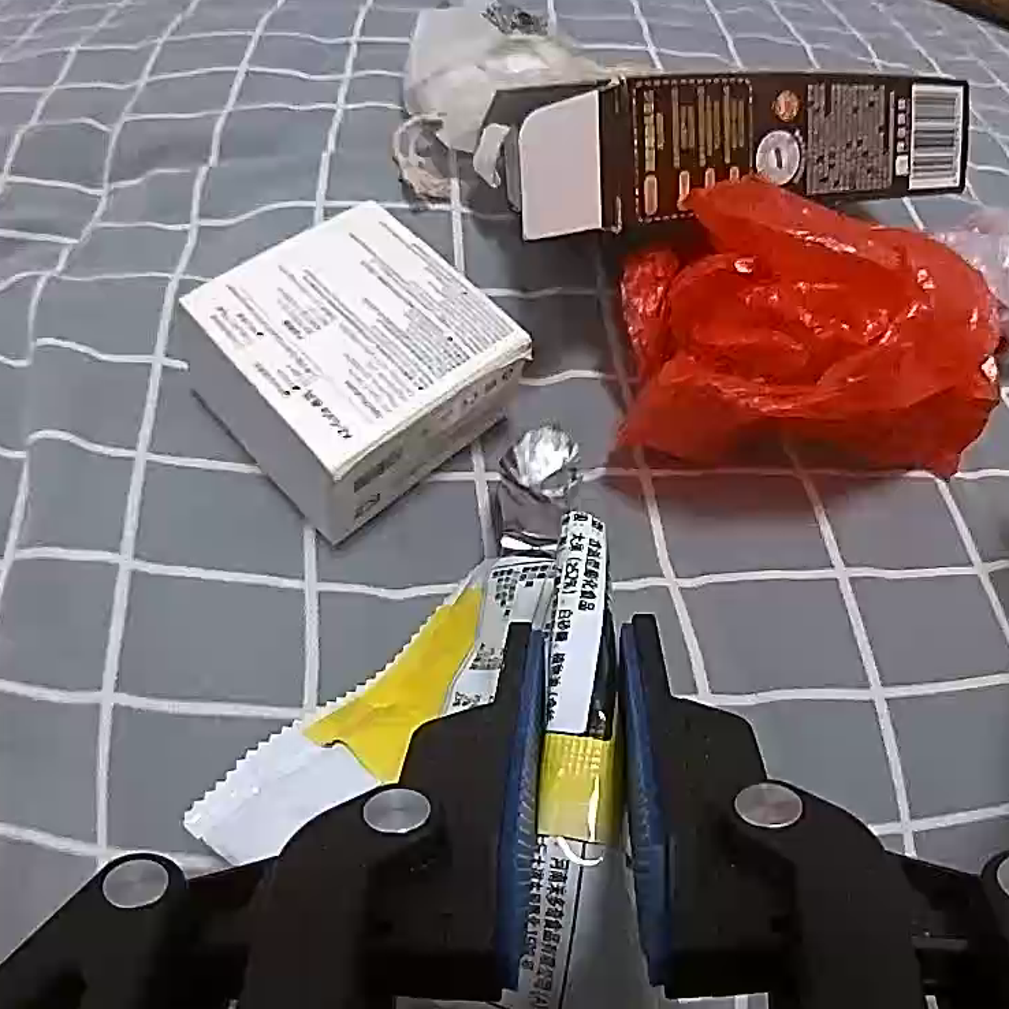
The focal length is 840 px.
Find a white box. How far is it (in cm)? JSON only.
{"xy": [353, 362], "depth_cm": 20.3}
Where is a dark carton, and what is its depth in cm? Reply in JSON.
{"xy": [722, 151], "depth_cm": 22.9}
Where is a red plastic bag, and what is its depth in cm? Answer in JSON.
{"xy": [804, 335], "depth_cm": 19.9}
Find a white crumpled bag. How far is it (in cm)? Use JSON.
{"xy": [476, 69], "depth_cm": 30.8}
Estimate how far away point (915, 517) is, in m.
0.24
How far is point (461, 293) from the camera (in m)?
0.23
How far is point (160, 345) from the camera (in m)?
0.24
